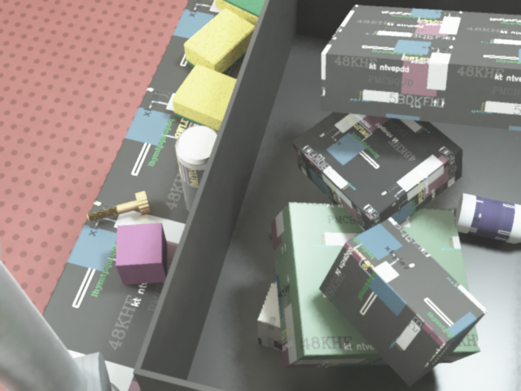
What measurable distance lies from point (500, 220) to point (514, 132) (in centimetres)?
17.3

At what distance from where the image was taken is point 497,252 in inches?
36.27

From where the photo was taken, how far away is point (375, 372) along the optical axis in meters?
0.847

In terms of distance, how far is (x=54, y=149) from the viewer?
1.870 meters

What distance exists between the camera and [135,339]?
873 mm

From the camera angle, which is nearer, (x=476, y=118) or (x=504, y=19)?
(x=476, y=118)

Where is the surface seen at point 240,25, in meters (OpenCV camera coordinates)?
(-0.028, -0.238, 1.068)

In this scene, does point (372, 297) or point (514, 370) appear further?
point (514, 370)

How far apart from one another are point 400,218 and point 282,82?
1.168 feet

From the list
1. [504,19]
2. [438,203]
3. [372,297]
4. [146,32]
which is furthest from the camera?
[146,32]

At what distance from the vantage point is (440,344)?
634mm

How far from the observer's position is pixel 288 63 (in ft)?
3.541

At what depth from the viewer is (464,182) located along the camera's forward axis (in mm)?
974

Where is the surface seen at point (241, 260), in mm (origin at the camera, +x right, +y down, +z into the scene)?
(-23, 78, 920)

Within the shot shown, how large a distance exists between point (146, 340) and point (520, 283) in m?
0.480

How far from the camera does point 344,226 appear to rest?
2.553ft

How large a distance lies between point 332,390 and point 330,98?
0.323m
